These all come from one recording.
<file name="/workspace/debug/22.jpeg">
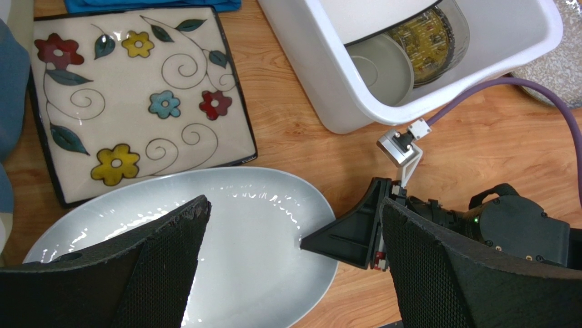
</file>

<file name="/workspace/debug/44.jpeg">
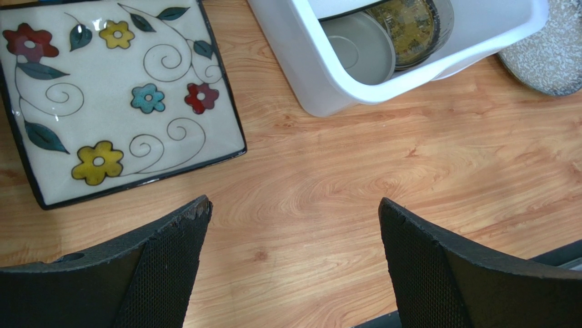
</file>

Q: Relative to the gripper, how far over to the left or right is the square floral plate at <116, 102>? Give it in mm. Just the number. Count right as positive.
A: -197
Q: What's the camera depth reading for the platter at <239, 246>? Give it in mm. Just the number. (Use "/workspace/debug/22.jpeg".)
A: 352
